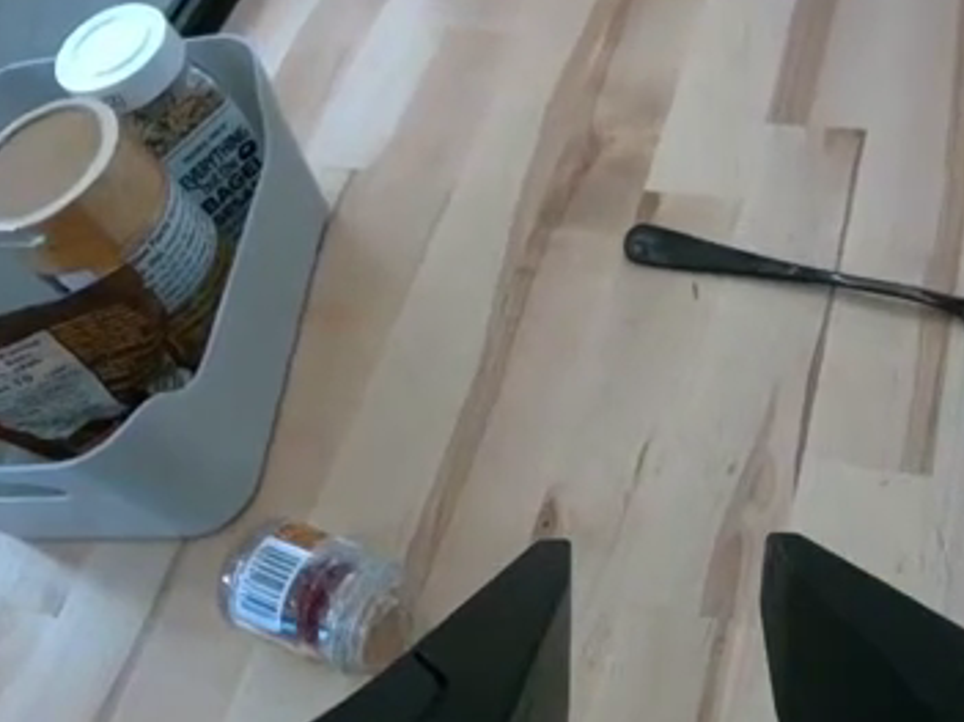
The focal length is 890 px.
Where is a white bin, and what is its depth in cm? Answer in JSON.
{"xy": [163, 481], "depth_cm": 30.6}
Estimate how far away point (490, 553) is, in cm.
32.0
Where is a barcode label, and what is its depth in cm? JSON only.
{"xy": [273, 564], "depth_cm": 29.0}
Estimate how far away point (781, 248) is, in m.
0.36
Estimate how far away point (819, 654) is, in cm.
8.5
